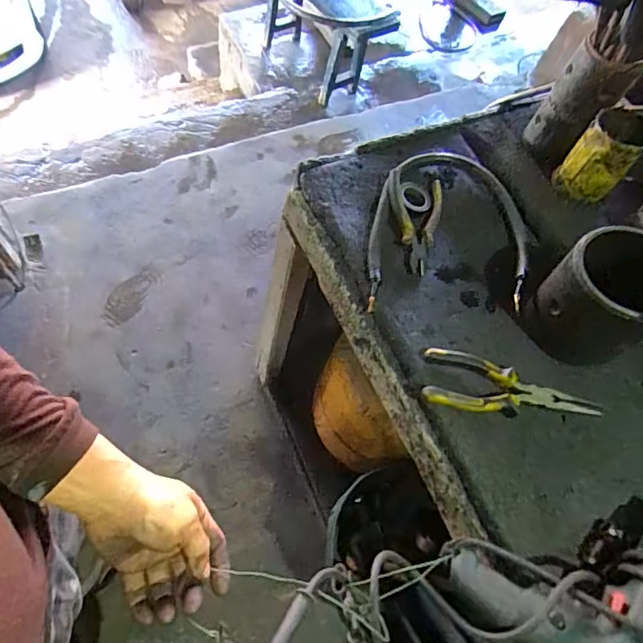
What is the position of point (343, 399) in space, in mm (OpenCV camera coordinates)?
(36, 142, 920)

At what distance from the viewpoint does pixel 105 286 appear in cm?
133.4

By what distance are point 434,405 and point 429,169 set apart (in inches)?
13.65

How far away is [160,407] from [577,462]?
992mm

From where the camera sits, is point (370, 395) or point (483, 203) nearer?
point (483, 203)

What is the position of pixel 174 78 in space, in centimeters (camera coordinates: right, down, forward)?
(-80.3, -132.7, 242.8)

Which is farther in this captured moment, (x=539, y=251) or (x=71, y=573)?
(x=539, y=251)

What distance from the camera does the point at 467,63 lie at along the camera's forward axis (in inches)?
85.19

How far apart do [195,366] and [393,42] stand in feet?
5.96

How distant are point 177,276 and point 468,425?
102.8 centimetres

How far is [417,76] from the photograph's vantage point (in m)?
2.17

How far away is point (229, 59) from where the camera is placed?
2.17 m

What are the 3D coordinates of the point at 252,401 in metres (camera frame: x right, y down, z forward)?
(-0.184, 0.203, 1.243)

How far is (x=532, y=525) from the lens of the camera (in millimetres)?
513

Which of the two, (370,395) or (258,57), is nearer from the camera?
(370,395)

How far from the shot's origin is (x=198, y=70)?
2.47 m

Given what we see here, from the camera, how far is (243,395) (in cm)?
125.9

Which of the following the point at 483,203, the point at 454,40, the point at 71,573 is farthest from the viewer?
the point at 454,40

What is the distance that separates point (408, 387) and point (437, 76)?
1870 mm

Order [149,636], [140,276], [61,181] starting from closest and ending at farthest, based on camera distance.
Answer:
[149,636] < [140,276] < [61,181]

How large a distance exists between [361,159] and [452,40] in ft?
6.46

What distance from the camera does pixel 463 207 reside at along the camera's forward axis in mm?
686

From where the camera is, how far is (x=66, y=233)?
137.1cm
